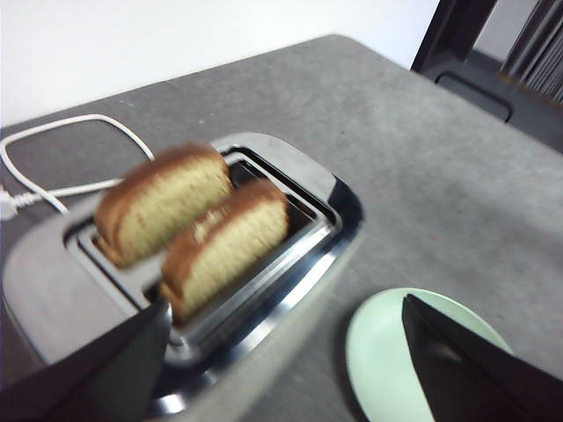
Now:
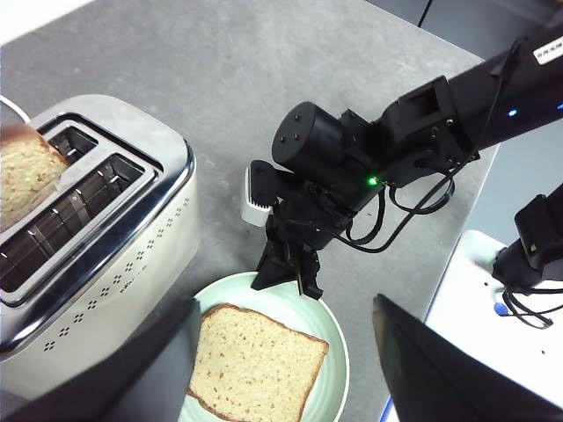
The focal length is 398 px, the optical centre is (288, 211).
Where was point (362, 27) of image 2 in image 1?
[470, 126]
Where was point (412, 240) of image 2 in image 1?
[548, 356]
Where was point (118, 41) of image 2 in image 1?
[241, 103]
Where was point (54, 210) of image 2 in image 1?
hidden
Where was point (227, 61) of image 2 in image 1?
[341, 135]
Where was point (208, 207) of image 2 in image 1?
hidden
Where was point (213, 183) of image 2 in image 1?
hidden
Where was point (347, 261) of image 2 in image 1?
hidden
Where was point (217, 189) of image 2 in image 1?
hidden
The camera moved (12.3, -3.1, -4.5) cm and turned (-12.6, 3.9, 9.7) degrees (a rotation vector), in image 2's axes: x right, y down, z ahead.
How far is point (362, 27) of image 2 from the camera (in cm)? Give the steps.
In image 1: (470, 126)
Lens distortion: small
With the camera's turn undone = (470, 126) rotated by (12.6, -3.9, -9.7) degrees = (426, 3)
Parallax in x = 426 - 362 = 64 px
Pixels from centre = 426 - 288 = 138 px
Depth = (focal length * move right - pixels from centre * move ahead) / parallax = (398 * 12.3 - 138 * (-4.5)) / 64 = (4895.4 - (-621)) / 64 = 5516.4 / 64 = 86.2 cm
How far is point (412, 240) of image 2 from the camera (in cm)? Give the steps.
In image 1: (548, 356)
Lens distortion: small
With the camera's turn undone = (548, 356) rotated by (12.6, -3.9, -9.7) degrees = (513, 220)
Parallax in x = 513 - 412 = 101 px
Pixels from centre = 513 - 288 = 225 px
Depth = (focal length * move right - pixels from centre * move ahead) / parallax = (398 * 12.3 - 225 * (-4.5)) / 101 = (4895.4 - (-1012.5)) / 101 = 5907.9 / 101 = 58.5 cm
